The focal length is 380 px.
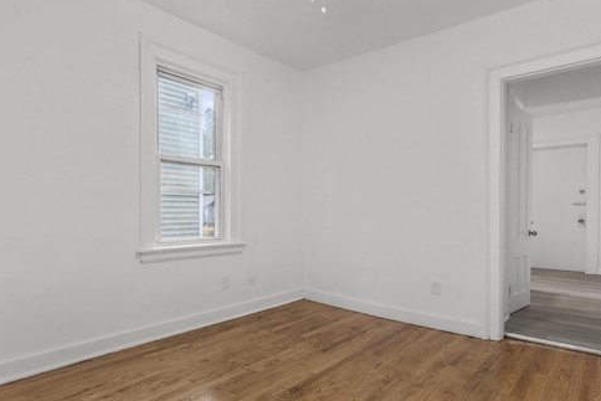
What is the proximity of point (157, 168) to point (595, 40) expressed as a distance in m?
3.37

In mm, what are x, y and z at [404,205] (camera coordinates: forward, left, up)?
(3701, -991, -55)

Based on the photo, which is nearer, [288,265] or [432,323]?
[432,323]

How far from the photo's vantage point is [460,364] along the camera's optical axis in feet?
8.64

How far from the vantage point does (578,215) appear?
6.63 m

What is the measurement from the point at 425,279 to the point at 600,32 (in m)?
2.24

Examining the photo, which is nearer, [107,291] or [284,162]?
[107,291]

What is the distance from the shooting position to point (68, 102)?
2.58m

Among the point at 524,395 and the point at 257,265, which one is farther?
the point at 257,265

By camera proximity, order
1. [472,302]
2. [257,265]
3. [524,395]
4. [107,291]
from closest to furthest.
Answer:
[524,395], [107,291], [472,302], [257,265]

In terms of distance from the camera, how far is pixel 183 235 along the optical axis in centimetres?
339

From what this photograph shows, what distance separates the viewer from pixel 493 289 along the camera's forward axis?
3.17m

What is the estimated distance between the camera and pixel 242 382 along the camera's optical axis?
89.5 inches

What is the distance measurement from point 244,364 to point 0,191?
1906 millimetres

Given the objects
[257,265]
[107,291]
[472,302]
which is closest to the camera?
[107,291]

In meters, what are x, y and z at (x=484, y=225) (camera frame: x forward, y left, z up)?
(3.22, -1.53, -0.21)

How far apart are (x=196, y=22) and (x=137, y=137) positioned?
46.8 inches

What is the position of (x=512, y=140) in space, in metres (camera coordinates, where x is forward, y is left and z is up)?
(3.81, -2.04, 0.57)

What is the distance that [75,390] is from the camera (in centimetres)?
213

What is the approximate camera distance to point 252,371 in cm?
243

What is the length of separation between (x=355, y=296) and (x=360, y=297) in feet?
0.20

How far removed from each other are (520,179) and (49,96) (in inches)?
169

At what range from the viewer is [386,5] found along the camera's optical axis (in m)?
3.10
